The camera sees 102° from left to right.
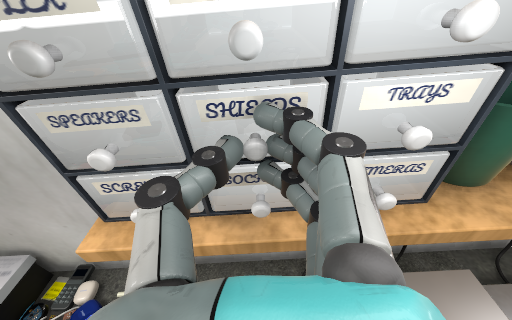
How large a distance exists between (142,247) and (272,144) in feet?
0.246

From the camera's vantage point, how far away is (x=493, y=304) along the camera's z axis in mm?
315

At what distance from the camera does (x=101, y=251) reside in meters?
0.158

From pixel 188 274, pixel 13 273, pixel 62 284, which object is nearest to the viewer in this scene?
pixel 188 274

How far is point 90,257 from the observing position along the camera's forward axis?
0.536ft

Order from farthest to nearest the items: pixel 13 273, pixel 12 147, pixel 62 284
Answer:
pixel 62 284, pixel 13 273, pixel 12 147

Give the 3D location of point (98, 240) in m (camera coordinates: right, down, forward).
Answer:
(-0.125, 0.064, 0.164)

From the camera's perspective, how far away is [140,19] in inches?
3.46

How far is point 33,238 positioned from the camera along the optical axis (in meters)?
0.444

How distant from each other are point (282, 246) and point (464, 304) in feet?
1.221

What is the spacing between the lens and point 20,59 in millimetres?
83

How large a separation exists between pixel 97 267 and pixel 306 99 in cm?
67.9

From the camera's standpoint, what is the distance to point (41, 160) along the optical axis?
0.313 metres

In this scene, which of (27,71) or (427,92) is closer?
(27,71)

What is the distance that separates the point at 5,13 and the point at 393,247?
656 millimetres

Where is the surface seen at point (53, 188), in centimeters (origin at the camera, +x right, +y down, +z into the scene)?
(-34.2, 4.8, 35.1)

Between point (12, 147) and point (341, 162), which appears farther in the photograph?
point (12, 147)

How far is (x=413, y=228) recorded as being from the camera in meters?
0.153

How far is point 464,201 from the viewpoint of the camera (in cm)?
16.8

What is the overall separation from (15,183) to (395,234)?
1.747ft

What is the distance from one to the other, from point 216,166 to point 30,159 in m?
0.384

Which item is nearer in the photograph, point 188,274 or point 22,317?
point 188,274

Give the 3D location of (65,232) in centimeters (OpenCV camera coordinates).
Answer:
(-39.7, 15.1, 43.3)
